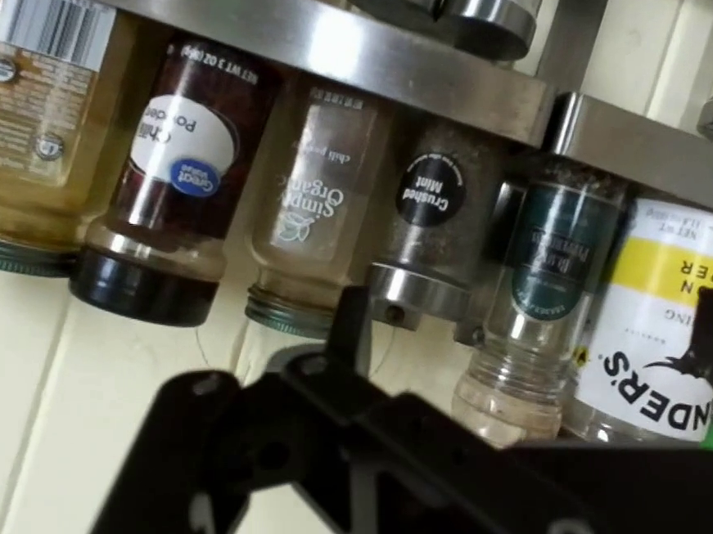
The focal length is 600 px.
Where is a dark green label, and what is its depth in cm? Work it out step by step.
Position in the image: (565, 224)
Endpoints: (535, 318), (577, 190)
Apparent size = √((577 − 535)² + (318 − 190)²) = 135 px
True size ≈ 5.7 cm
Depth = focal length × true size / apparent size = 600 × 5.7 / 135 = 25.3 cm
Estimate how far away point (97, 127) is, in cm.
21.0
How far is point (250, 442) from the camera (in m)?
0.110
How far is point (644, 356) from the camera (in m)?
0.253
